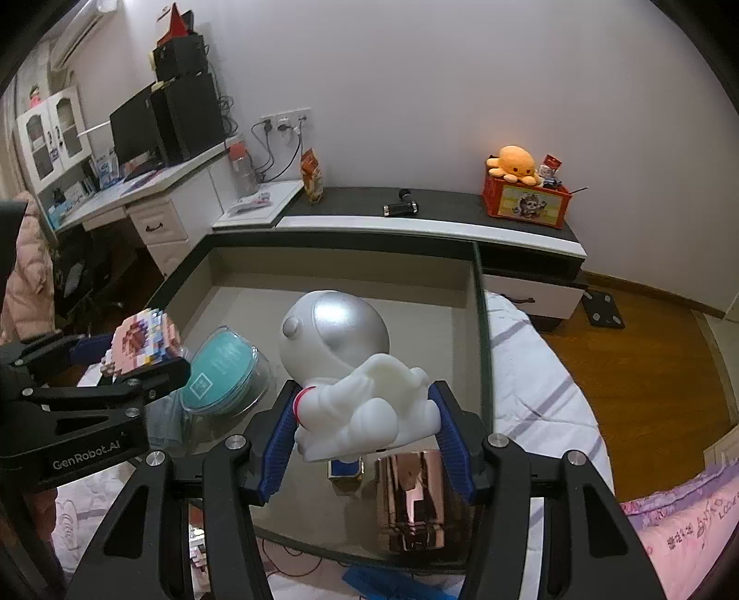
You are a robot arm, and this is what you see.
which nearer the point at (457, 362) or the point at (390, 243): The point at (457, 362).
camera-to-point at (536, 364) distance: 8 in.
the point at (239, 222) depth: 39 in.
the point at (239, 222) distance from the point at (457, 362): 41 in.
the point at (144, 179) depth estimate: 33 in.
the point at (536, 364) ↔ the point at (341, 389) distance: 7 in.
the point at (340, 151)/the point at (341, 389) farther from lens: The point at (340, 151).
